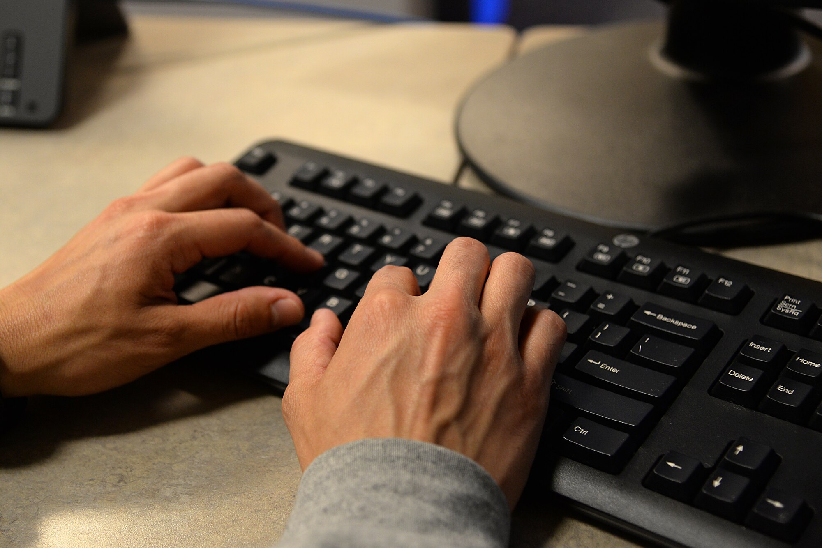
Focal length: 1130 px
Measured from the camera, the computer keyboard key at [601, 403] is 43.7 centimetres away.
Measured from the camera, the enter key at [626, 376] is 44.6 centimetres away.
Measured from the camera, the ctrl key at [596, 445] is 42.2 centimetres away.
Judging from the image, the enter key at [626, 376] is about 3.8 centimetres long.
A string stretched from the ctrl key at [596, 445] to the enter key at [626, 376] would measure 3.7 centimetres.
